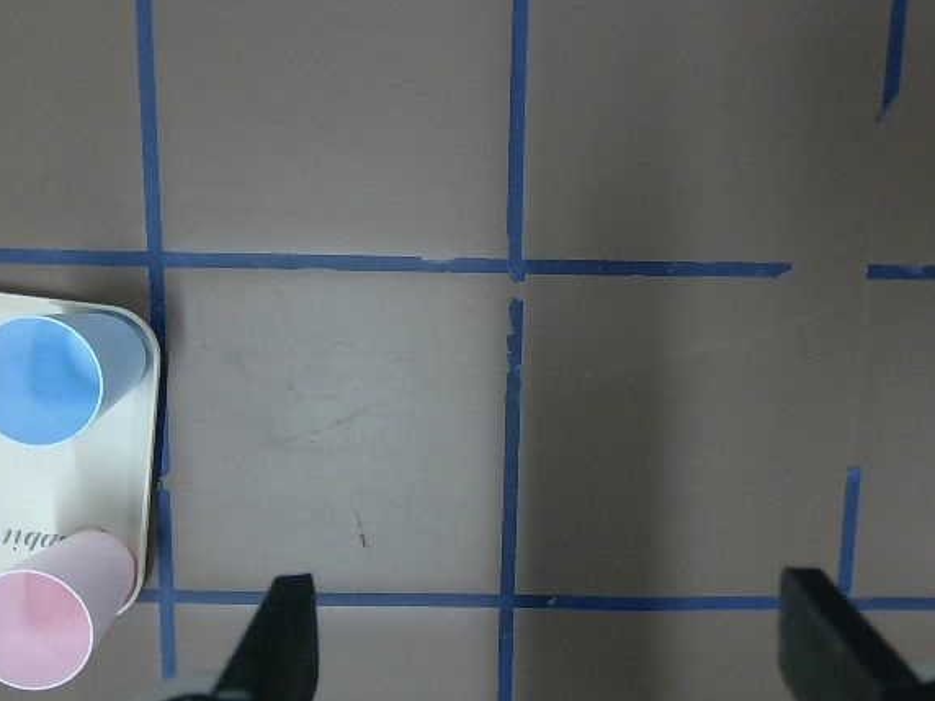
(1) Is 0.2 meters more than the distance from the fingertips to the IKEA cup at pixel <46, 373>? Yes or no?
Solution: No.
